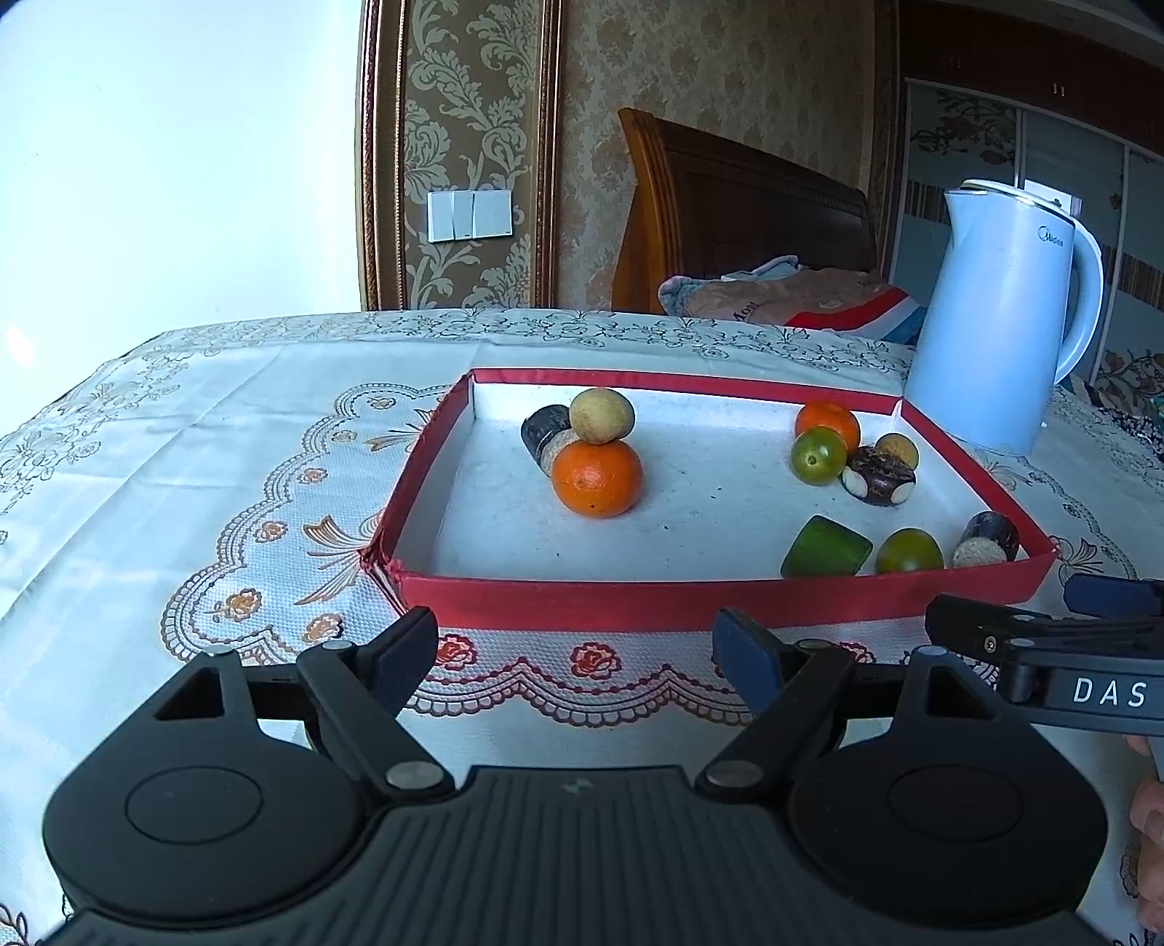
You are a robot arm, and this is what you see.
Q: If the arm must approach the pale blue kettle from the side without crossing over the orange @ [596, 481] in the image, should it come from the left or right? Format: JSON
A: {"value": "right"}
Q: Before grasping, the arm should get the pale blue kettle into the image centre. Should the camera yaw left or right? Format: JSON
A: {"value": "right"}
